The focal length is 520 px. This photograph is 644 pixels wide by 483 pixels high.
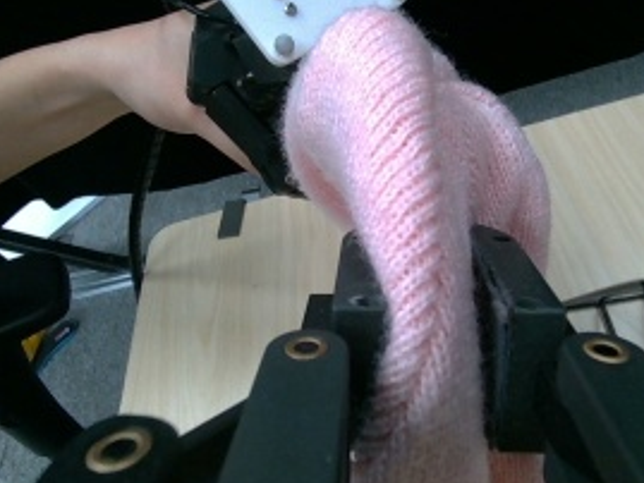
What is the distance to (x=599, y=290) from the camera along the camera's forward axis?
0.343 meters

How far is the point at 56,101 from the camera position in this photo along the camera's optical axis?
0.310 metres

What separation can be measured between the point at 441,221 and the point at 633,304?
1.057 feet

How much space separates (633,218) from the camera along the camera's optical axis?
0.372 metres

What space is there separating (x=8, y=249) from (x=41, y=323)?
103.2cm

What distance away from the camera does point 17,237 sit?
1.340 metres

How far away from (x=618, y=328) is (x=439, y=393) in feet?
1.020

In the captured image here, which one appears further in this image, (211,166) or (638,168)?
(211,166)

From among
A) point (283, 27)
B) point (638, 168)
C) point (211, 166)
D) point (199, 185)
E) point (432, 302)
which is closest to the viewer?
point (432, 302)

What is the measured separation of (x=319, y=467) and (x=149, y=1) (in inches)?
41.95

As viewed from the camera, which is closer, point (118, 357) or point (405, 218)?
point (405, 218)

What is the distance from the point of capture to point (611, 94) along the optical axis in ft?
4.170

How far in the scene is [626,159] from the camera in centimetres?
40.7

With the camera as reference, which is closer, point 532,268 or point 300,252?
point 532,268

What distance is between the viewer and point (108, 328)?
4.513 feet

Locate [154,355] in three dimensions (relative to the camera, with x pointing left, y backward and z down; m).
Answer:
(0.132, -0.433, 0.090)

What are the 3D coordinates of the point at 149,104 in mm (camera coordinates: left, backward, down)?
(86, -270, -70)

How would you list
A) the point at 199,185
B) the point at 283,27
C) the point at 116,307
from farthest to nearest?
the point at 199,185, the point at 116,307, the point at 283,27

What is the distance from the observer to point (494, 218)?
0.135 m

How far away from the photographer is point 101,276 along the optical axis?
1.476m

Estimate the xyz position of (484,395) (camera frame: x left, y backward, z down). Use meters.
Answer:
(-0.026, -0.082, 0.025)

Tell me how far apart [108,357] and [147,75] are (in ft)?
3.918

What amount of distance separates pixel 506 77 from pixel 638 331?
38.62 inches
